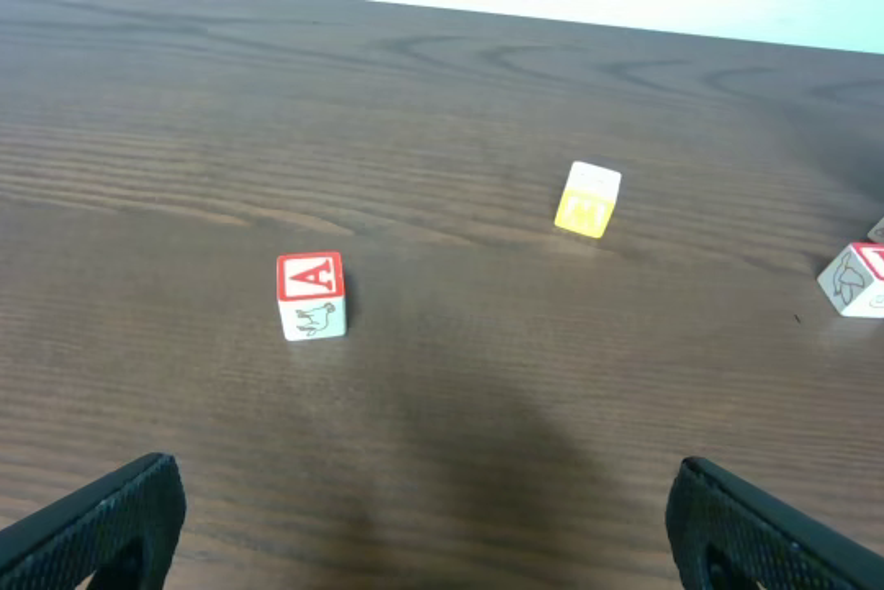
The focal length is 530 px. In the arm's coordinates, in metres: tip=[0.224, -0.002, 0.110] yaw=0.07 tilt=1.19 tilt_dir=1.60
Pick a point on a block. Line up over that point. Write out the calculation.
Block: pixel (310, 272)
Going straight down, the gripper lands: below the image
Offset right in the image ≈ -0.045 m
Offset up in the image ≈ 0.135 m
Image right, in the arm's axes = (cos(yaw), sin(yaw)) = (cos(0.07), sin(0.07)) = (0.998, 0.070)
Image up, in the arm's axes = (-sin(yaw), cos(yaw)) = (-0.070, 0.998)
Move = offset right × image right + offset up × image up = -0.045 × (0.998, 0.070) + 0.135 × (-0.070, 0.998) = (-0.054, 0.132) m
Target = tip + move = (0.224, -0.002) + (-0.054, 0.132) = (0.170, 0.130) m
Distance to move = √((-0.054)² + 0.132²) = 0.143 m
Lined up before moving (within 0.02 m)? 0.143 ≥ 0.02, so no
